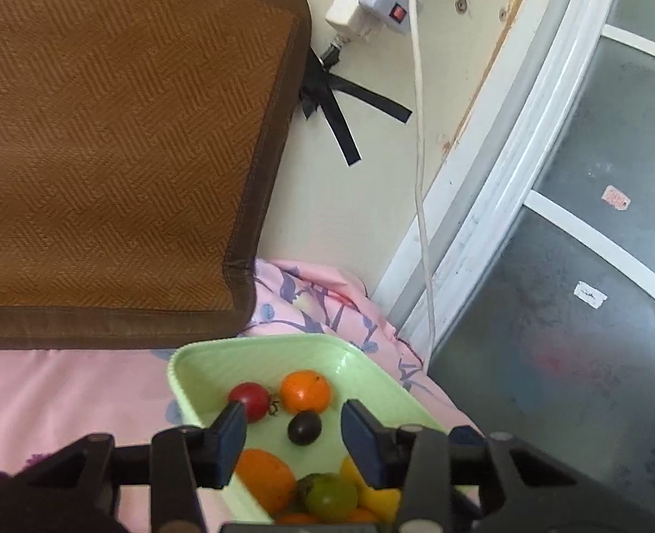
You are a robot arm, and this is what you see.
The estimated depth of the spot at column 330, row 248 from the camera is 527 mm.
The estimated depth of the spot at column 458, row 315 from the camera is 542 mm.
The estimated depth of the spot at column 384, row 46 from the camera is 408 mm.
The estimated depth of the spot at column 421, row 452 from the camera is 87 mm.
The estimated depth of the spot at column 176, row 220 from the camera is 357 mm.
